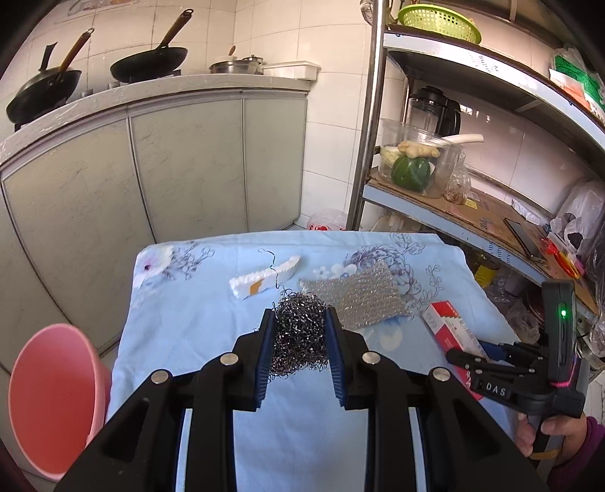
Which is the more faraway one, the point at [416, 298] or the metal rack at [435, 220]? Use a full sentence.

In terms of distance to the camera, between the point at [416, 298] and the metal rack at [435, 220] the larger belongs to the metal rack at [435, 220].

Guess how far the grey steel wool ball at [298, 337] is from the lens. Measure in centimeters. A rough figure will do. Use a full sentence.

From the viewpoint of this photo, the grey steel wool ball at [298, 337] is 13 centimeters away.

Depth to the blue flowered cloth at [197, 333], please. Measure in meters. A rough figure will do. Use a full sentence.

In this image, the depth of the blue flowered cloth at [197, 333] is roughly 0.23 meters.

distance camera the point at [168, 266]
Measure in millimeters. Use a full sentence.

From the viewpoint of this photo, the point at [168, 266] is 293 millimeters away.

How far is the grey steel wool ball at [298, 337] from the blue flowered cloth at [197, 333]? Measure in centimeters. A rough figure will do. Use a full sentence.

The distance from the grey steel wool ball at [298, 337] to the blue flowered cloth at [197, 333] is 16 centimeters.

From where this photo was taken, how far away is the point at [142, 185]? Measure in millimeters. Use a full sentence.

In camera coordinates, the point at [142, 185] has a depth of 522 millimeters.

